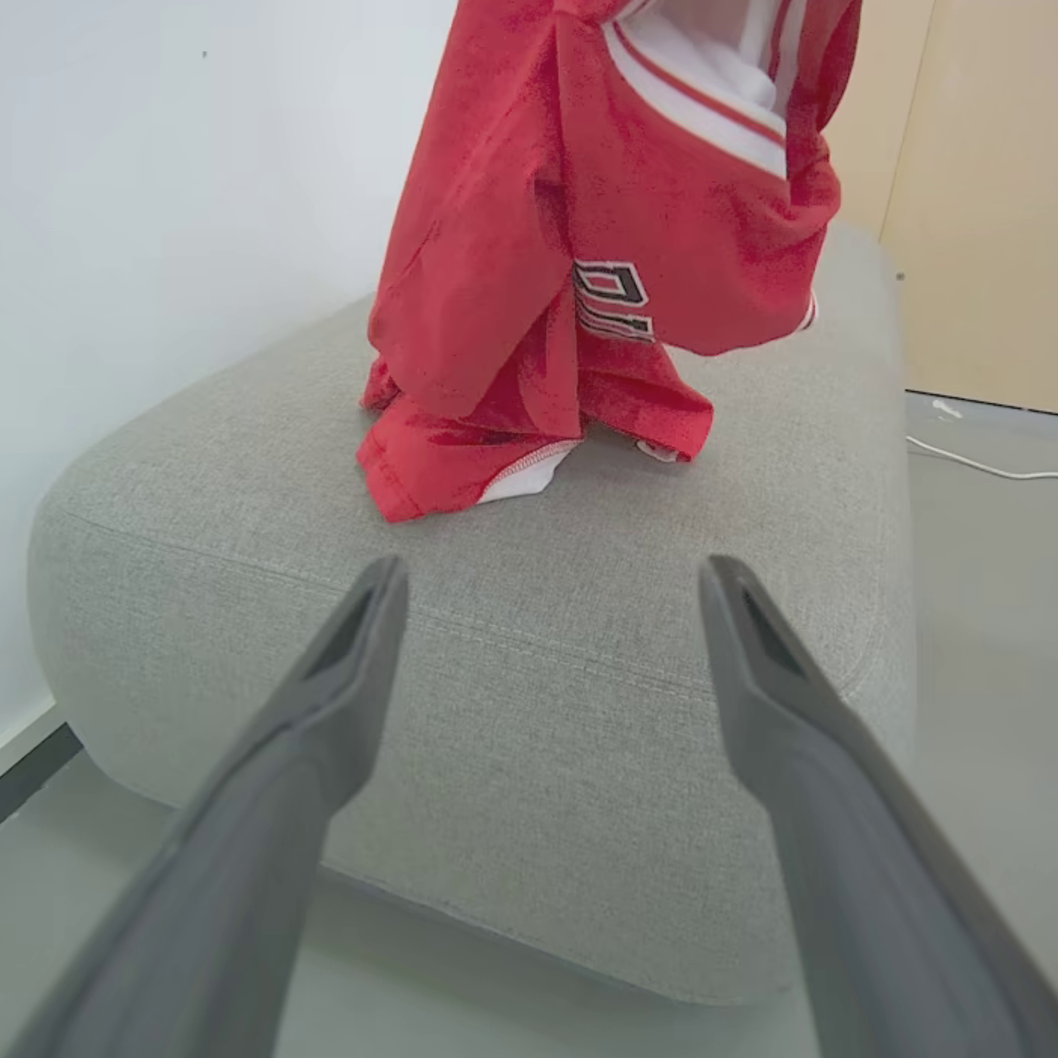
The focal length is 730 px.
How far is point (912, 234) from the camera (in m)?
1.295
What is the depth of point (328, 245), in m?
0.845
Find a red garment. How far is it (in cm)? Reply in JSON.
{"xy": [618, 199], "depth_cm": 28.4}
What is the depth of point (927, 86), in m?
1.172
